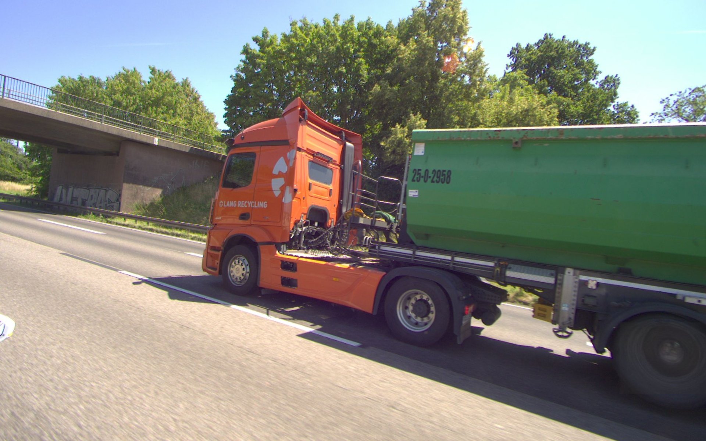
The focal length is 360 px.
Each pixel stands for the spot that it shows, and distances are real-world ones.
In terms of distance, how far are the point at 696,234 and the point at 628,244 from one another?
61 centimetres

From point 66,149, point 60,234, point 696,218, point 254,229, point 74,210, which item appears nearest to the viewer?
point 696,218

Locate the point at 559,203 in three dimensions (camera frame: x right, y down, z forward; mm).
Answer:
(2578, -330, 4578)

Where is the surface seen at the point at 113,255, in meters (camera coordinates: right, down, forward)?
(-6.90, 0.70, 10.38)

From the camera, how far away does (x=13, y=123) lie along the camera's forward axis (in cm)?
2285

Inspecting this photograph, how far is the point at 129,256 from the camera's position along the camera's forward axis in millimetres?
10591

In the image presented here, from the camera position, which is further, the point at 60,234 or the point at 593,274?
the point at 60,234

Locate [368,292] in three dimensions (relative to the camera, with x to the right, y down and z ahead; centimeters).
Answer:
(23, 94, 575)

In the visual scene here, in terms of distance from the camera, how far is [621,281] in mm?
4530

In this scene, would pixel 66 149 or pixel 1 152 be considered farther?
pixel 1 152

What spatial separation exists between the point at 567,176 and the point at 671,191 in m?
1.02

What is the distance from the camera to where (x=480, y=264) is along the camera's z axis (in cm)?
548

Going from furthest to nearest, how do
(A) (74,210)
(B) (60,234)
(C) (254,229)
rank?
(A) (74,210)
(B) (60,234)
(C) (254,229)

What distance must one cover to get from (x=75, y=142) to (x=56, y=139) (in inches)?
41.5

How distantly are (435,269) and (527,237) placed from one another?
162 centimetres

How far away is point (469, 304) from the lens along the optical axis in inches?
203

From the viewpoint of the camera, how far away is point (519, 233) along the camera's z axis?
5.00 m

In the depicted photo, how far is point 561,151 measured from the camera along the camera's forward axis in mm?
4668

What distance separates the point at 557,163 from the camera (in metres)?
4.63

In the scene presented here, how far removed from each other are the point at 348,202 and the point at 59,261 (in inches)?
272

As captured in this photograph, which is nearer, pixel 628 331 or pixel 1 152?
pixel 628 331

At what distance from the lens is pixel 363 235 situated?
7038 mm

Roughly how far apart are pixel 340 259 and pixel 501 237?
9.83 ft
